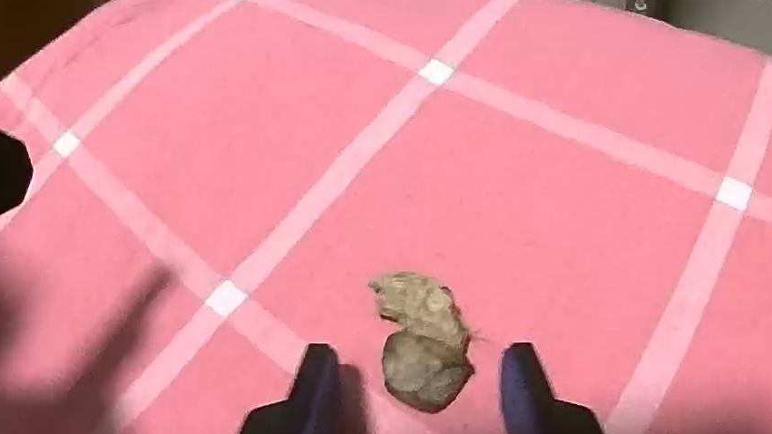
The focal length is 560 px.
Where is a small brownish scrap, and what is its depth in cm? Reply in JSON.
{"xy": [425, 356], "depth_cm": 12.0}
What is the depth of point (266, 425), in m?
0.091
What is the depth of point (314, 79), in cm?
19.4
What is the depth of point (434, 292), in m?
0.133
